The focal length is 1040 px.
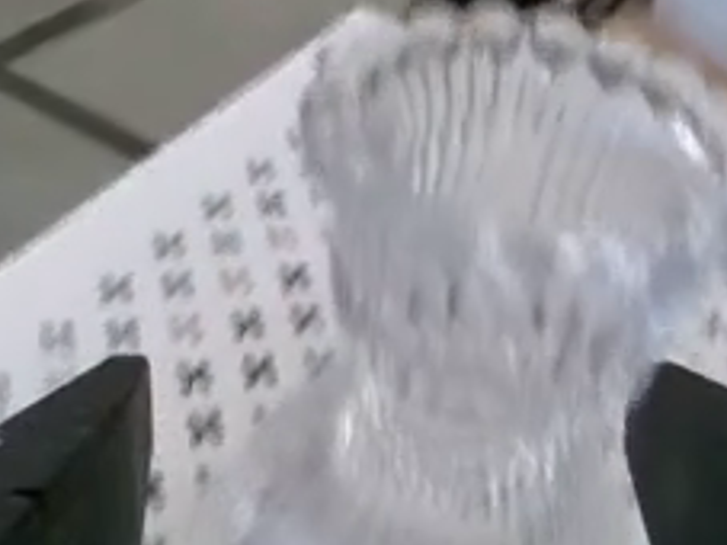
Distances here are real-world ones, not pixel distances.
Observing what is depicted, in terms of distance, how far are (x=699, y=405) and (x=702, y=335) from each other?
0.378 ft

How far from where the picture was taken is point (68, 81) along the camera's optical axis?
2.077m

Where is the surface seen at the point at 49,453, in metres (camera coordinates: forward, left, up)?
(0.081, 0.025, -0.014)

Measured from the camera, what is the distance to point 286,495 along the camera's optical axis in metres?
0.157

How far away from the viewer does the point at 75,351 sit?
0.175m

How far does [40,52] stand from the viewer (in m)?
2.135

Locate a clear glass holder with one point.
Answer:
[504, 354]

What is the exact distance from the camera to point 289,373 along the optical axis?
0.591 ft

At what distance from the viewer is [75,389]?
0.096 m

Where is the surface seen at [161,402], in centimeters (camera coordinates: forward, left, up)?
(17.0, 3.3, -2.1)

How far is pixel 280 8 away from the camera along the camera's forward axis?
2.410 m

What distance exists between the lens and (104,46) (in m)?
2.191
